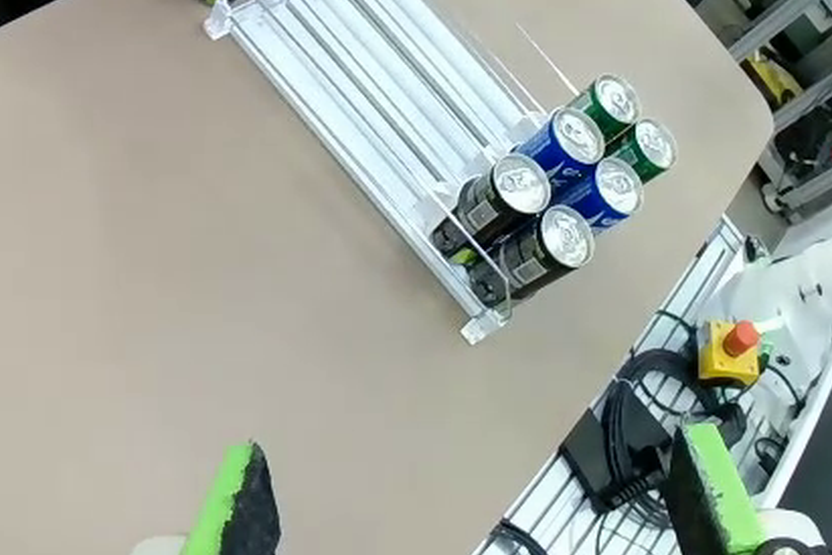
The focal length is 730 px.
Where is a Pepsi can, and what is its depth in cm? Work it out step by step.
Position in the image: (567, 144)
Endpoints: (543, 125), (591, 173)
Size in the image = √((591 - 543)² + (173 - 125)²) = 68 px
True size ≈ 5.7 cm
Distance from the camera = focal length × true size / size in the image = 730 × 5.7 / 68 = 61.2 cm
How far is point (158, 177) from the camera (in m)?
0.567
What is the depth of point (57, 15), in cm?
57.2
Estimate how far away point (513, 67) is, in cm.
79.7
